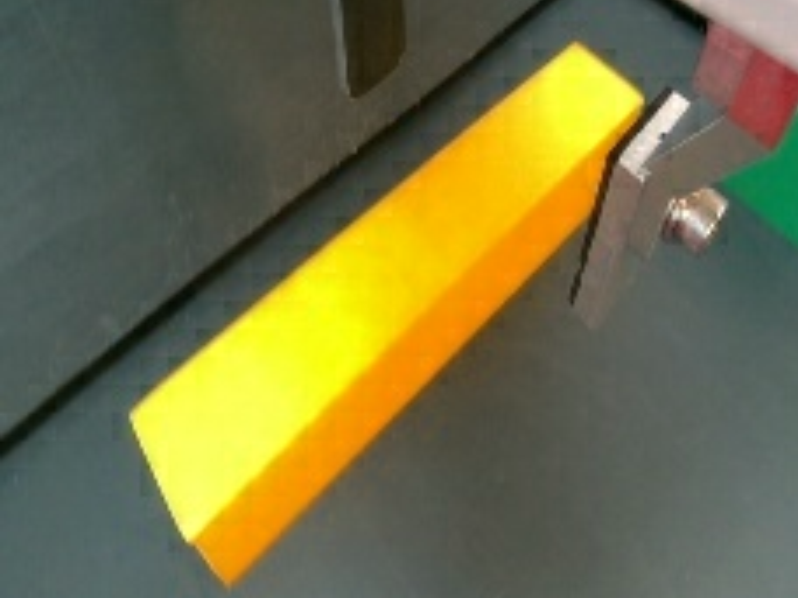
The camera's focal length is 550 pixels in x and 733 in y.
### From the camera's point of view, is the long yellow-orange rectangular bar near (250, 428) or the green stepped block near (796, 190) farther away?
The green stepped block is the more distant one.

### What is the real-world size of the long yellow-orange rectangular bar near (250, 428) at its longest, in inches?
7.7 inches.

